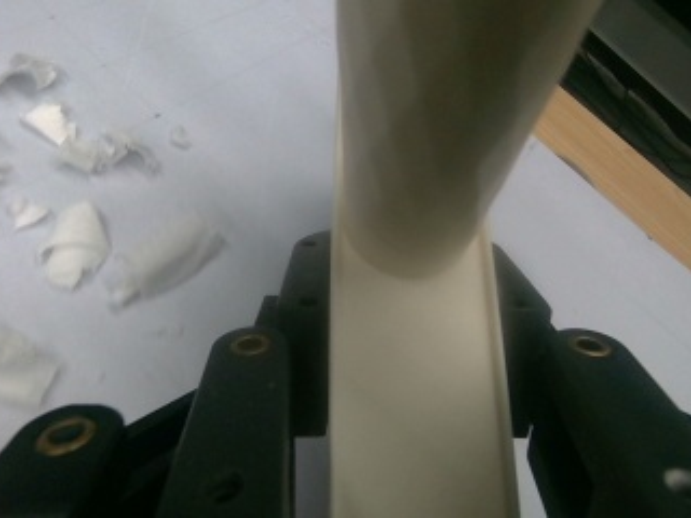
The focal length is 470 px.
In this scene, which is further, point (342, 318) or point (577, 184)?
point (577, 184)

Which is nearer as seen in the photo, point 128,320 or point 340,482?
point 340,482

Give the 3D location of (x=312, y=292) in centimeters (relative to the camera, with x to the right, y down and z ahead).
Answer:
(-0.6, 0.6, 8.7)

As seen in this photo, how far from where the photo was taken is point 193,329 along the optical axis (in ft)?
0.498

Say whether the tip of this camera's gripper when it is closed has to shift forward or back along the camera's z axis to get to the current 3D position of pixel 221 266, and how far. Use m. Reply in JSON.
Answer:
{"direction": "forward", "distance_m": 0.052}

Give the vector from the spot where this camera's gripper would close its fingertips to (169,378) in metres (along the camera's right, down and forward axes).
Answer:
(-0.064, 0.030, 0.031)

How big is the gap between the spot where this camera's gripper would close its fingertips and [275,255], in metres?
0.072

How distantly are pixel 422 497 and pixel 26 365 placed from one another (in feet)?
0.395

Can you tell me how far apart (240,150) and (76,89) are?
0.209ft

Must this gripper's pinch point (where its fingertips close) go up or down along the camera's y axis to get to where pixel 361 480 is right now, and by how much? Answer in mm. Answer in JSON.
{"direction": "down", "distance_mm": 25}

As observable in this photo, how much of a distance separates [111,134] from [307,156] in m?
0.075

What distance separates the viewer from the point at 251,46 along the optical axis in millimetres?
218

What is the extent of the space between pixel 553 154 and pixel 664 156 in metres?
1.480

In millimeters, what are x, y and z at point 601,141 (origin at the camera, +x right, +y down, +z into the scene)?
(170, -78, 306)

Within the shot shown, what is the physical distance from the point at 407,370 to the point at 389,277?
0.018 m

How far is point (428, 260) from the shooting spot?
0.276 ft

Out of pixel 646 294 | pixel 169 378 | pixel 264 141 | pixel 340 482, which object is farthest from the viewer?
pixel 646 294

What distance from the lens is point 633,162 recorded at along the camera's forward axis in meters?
0.308

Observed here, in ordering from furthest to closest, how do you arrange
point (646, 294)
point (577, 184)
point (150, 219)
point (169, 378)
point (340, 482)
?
point (577, 184) → point (646, 294) → point (150, 219) → point (169, 378) → point (340, 482)

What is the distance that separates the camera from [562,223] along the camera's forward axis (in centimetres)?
23.3

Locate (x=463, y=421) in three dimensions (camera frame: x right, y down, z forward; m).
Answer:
(0.018, 0.025, 0.071)

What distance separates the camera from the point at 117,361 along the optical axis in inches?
5.53

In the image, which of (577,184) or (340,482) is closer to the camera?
(340,482)

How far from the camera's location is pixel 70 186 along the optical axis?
16.0 centimetres

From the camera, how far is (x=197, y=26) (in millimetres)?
213

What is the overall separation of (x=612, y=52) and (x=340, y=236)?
159.6cm

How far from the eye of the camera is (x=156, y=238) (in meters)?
0.161
